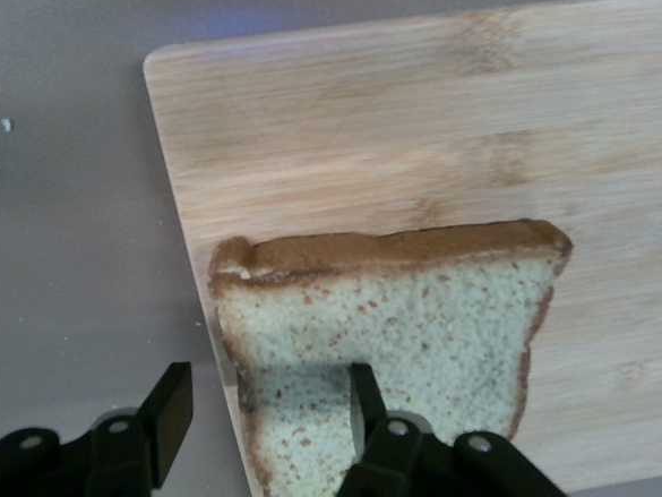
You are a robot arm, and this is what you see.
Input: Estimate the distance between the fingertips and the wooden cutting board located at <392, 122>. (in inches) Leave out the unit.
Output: 4.1
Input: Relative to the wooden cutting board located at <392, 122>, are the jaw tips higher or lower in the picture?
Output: lower
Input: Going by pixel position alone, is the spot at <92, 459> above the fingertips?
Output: no
